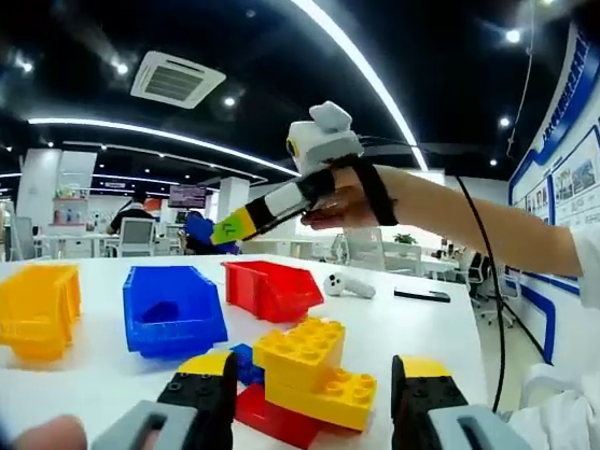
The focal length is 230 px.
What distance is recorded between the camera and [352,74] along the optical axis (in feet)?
7.03

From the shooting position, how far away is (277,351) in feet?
0.37

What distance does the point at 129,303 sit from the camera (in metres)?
0.17

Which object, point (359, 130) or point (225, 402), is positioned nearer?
point (225, 402)

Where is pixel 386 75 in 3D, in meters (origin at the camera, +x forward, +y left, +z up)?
(1.966, -0.907, 1.660)

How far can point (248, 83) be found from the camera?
93.64 inches

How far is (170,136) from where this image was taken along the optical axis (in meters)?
3.24

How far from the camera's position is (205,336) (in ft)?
0.66

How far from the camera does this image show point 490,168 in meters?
3.18

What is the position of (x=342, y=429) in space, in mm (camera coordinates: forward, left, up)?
(118, -31, -153)

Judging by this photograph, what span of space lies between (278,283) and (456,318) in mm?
392

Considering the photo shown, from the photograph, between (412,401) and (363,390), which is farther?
(363,390)

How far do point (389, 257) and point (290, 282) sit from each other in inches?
74.01

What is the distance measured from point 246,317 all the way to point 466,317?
1.521 ft

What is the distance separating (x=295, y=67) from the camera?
209.8 cm

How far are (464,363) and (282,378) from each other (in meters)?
0.26

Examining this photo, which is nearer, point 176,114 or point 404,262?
point 404,262

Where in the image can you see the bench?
(97, 378)
